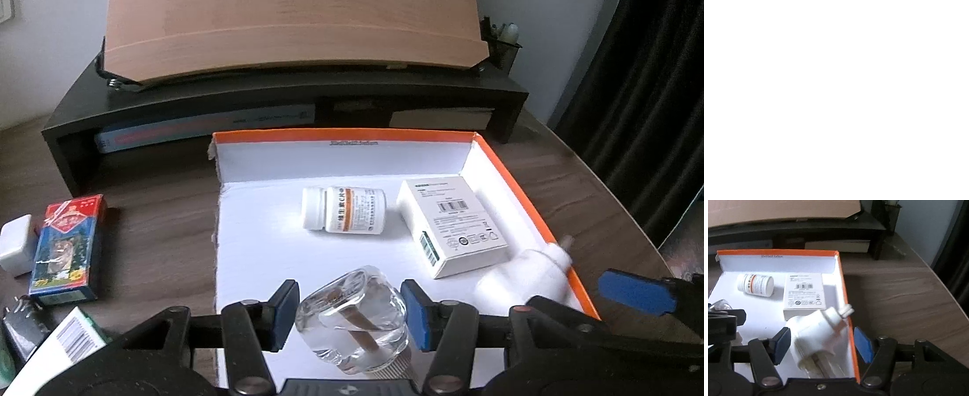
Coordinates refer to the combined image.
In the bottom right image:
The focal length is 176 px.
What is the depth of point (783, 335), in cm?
11.6
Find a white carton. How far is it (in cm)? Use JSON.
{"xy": [804, 294], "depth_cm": 24.1}
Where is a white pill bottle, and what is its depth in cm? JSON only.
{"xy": [755, 285], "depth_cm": 24.8}
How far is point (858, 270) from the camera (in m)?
0.337
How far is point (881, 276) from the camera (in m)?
0.328
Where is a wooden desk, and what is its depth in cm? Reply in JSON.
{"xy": [902, 302], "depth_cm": 28.0}
